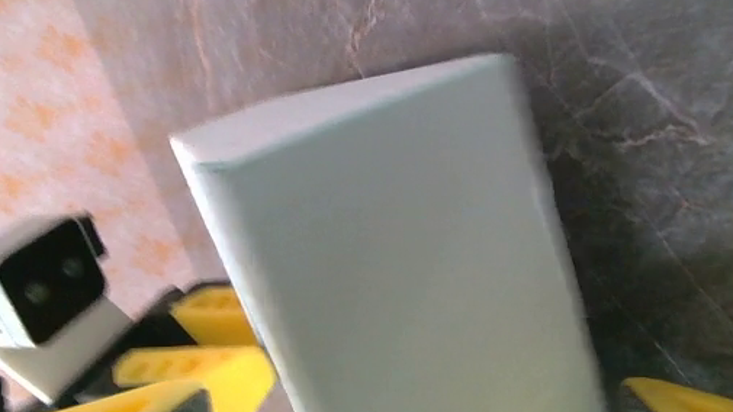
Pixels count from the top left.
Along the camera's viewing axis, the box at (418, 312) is 9 cm out.
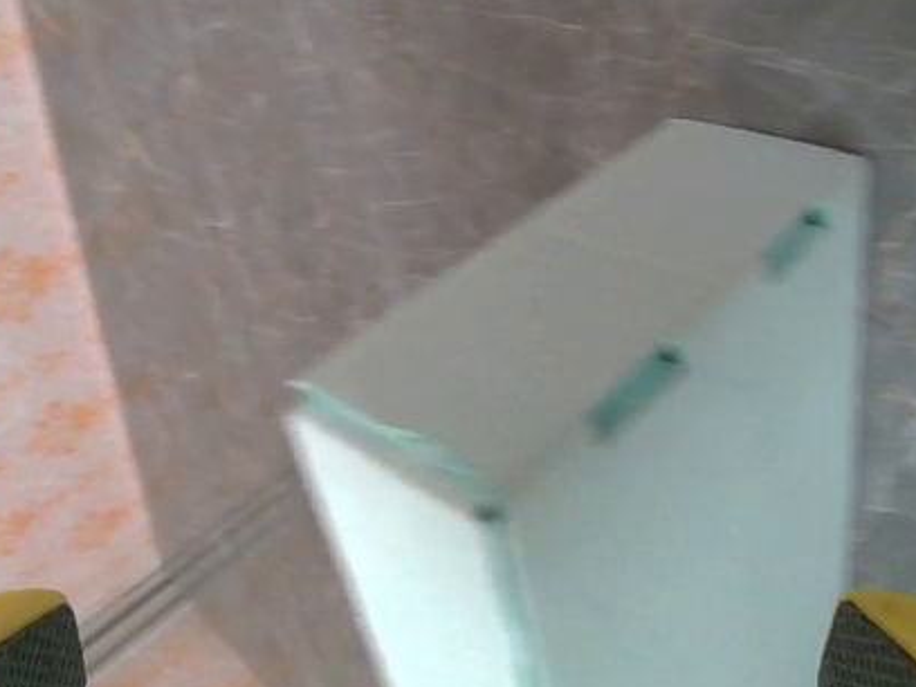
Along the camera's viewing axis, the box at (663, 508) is 13 cm out.
